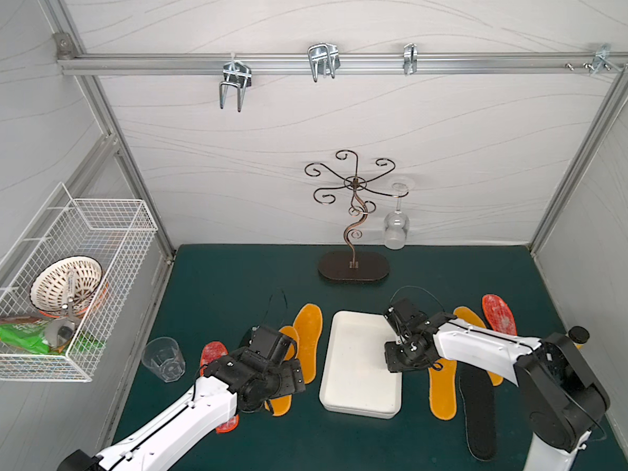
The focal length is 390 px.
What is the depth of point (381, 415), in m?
0.883
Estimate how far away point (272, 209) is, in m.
1.156
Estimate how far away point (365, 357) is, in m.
1.018
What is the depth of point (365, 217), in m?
1.021
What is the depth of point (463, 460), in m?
0.835
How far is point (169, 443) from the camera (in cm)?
46.7
